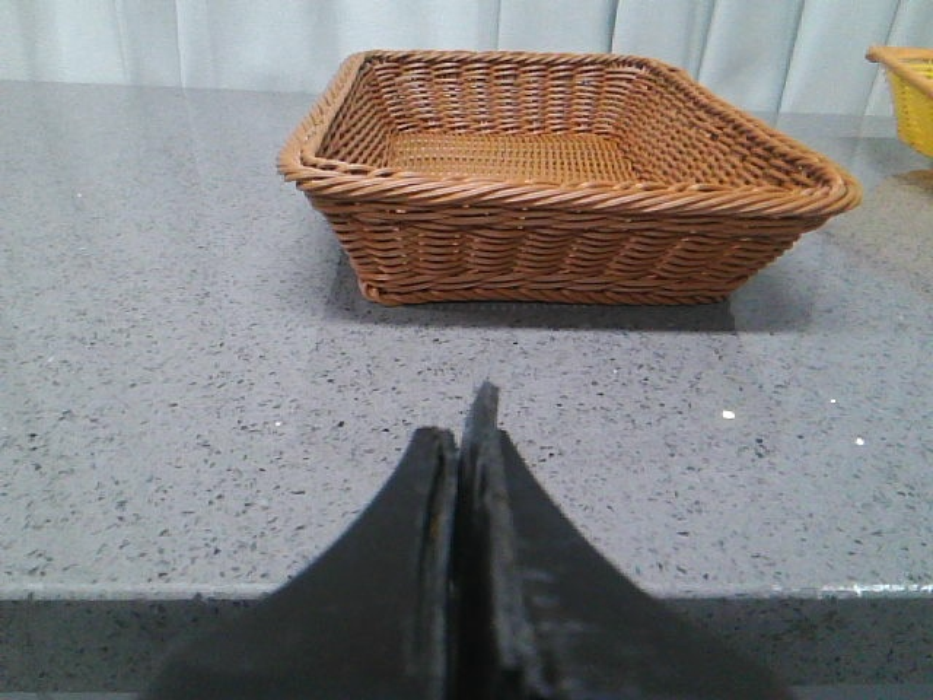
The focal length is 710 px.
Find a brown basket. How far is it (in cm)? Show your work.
Location: (570, 191)
Endpoints: (285, 177), (853, 177)
Apparent size = 853 - 285 = 568 px
Physical size ≈ 23.2 cm
Distance from the camera = focal length × physical size / apparent size = 710 × 23.2 / 568 = 29.0 cm
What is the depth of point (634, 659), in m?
0.059
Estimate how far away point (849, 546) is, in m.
0.205
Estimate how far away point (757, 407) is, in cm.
26.5
